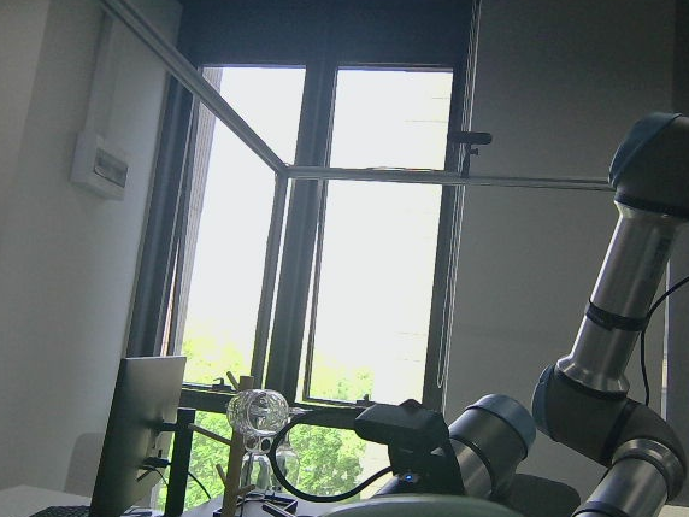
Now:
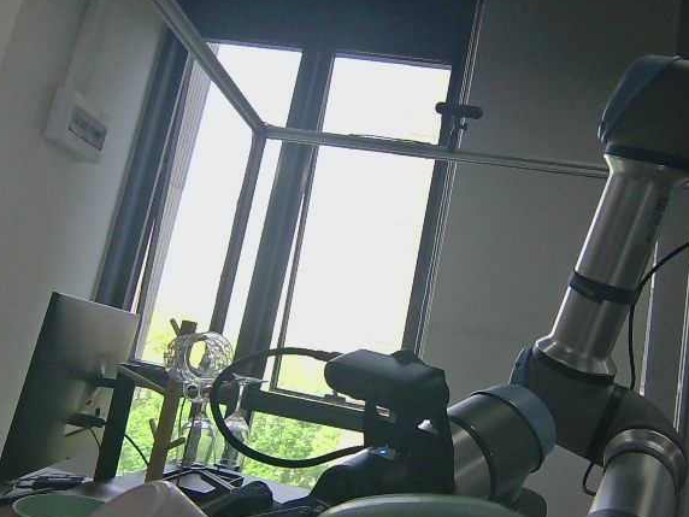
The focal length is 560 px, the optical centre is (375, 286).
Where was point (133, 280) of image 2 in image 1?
[163, 305]
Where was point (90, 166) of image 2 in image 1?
[116, 203]
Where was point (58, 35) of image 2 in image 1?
[74, 82]
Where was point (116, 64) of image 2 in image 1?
[129, 101]
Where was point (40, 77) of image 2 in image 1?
[62, 125]
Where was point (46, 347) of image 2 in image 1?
[119, 409]
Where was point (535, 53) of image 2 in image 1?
[535, 54]
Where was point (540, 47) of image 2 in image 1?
[539, 47]
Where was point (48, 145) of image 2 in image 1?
[75, 188]
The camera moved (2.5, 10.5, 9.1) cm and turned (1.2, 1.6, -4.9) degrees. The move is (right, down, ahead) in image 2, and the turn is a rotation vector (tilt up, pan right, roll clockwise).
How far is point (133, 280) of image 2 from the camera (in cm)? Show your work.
Match in image 1: (163, 305)
Lens distortion: small
Corrected for the turn = (163, 305) rotated by (-1.2, -1.6, 4.9) degrees = (143, 298)
Shift in y = 298 - 280 = 18 px
Pixels from centre = 298 - 286 = 12 px
Depth = (focal length * move down - pixels from centre * move ahead) / shift = (560 * 10.5 - 12 * 9.1) / 18 = (5880 - 109.2) / 18 = 5770.8 / 18 = 320.6 cm
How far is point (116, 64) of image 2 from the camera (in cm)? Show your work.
Match in image 1: (129, 101)
Lens distortion: small
Corrected for the turn = (129, 101) rotated by (-1.2, -1.6, 4.9) degrees = (128, 91)
Shift in y = 91 - 64 = 27 px
Pixels from centre = 91 - 286 = -195 px
Depth = (focal length * move down - pixels from centre * move ahead) / shift = (560 * 10.5 - (-195) * 9.1) / 27 = (5880 - (-1774.5)) / 27 = 7654.5 / 27 = 283.5 cm
